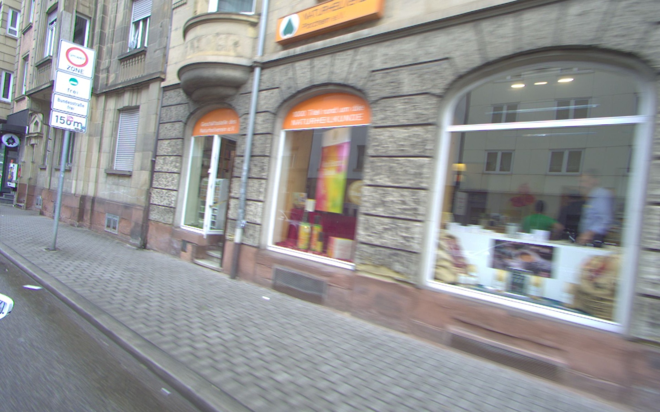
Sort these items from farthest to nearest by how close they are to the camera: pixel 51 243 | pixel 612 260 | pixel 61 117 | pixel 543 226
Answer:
pixel 51 243 > pixel 61 117 > pixel 543 226 > pixel 612 260

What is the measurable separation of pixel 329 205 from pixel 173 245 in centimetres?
406

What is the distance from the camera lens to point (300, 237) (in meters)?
5.95

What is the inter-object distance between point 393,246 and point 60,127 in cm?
711

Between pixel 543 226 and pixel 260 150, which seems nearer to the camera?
pixel 543 226

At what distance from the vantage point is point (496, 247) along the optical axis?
14.1ft

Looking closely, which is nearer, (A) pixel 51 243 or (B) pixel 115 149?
(A) pixel 51 243

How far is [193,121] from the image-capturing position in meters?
7.63

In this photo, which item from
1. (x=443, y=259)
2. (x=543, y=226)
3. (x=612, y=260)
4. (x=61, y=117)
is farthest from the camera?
(x=61, y=117)

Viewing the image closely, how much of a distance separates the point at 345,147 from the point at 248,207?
204cm

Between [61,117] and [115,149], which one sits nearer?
[61,117]

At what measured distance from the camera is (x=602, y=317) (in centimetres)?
330

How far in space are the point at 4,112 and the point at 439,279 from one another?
23.7m

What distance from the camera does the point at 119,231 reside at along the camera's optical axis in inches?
360

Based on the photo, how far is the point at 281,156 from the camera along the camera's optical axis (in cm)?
604

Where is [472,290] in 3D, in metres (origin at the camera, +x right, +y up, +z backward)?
(1.74, -0.90, -4.20)

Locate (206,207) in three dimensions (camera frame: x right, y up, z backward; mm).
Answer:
(-2658, 153, -7214)

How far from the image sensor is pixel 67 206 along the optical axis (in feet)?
36.4

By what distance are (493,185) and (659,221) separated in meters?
5.47

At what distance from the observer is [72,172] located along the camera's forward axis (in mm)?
11154

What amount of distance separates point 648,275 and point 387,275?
2.50m

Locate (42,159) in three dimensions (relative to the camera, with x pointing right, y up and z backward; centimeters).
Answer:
(-1183, 219, -1387)

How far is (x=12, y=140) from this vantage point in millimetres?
15385
